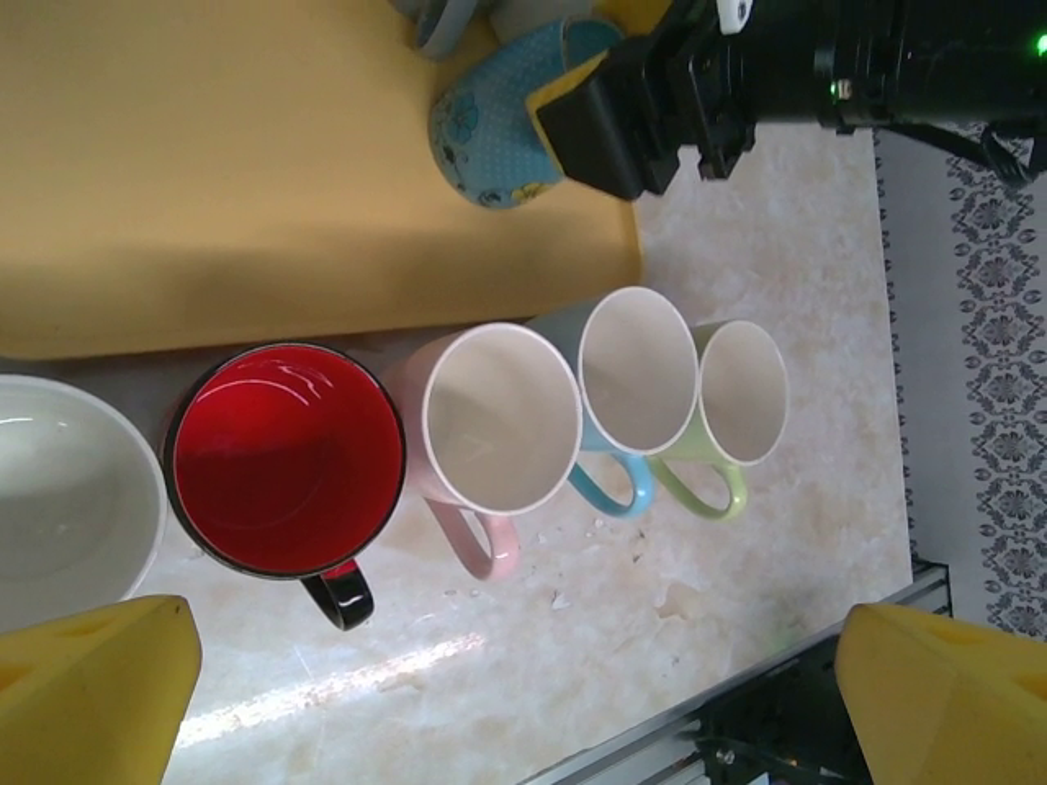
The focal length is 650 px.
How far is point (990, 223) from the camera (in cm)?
65.1
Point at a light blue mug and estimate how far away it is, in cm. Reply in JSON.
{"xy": [627, 347], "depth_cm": 36.2}
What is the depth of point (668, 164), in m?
0.28
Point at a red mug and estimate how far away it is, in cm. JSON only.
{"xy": [285, 453], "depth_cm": 31.0}
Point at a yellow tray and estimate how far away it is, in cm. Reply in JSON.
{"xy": [220, 179], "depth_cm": 30.6}
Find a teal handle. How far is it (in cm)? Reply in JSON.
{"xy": [633, 465], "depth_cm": 32.4}
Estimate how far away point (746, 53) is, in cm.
23.9
